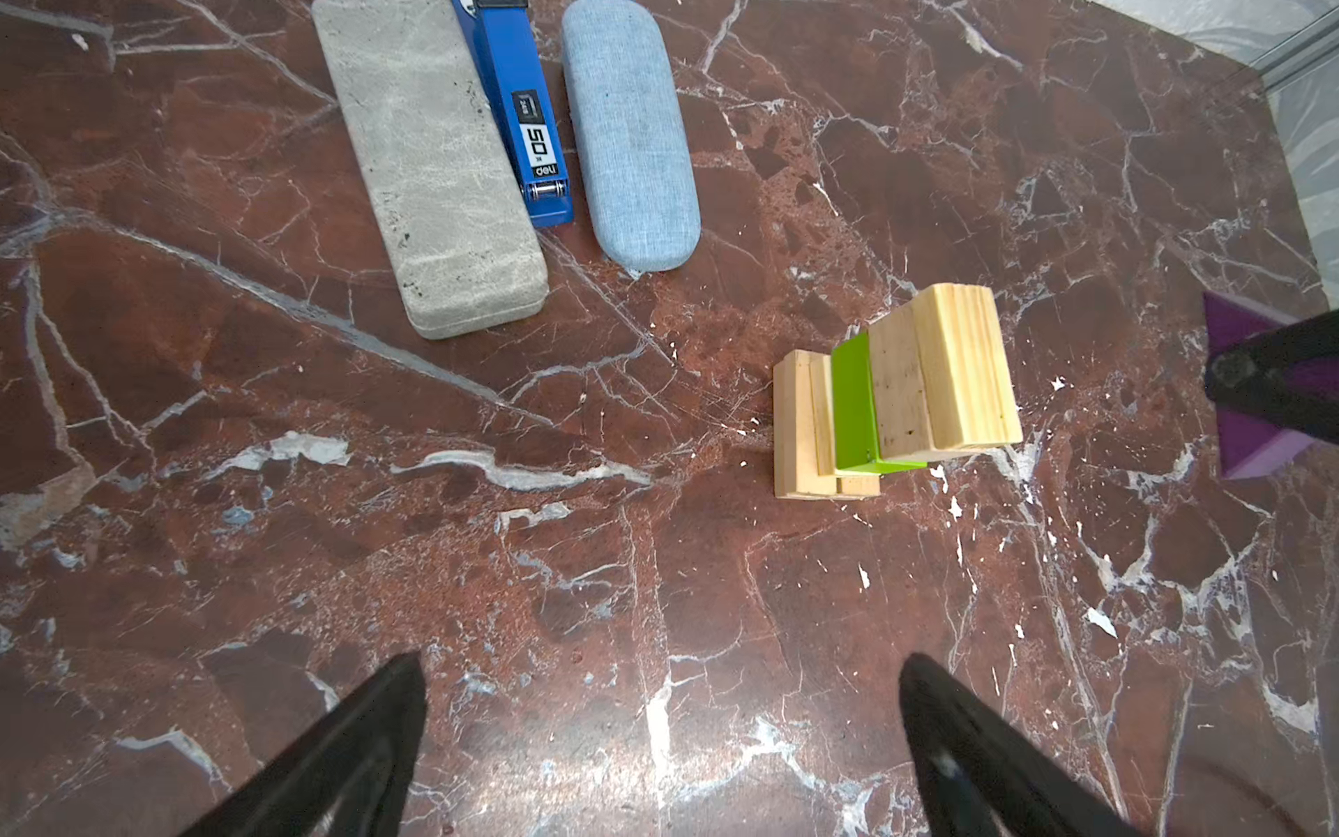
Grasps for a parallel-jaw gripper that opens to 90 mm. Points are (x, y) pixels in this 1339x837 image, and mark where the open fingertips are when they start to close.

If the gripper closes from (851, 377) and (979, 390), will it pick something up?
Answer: Yes

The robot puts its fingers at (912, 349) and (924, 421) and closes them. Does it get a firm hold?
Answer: No

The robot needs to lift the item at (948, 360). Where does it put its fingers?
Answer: [[896, 294], [941, 480]]

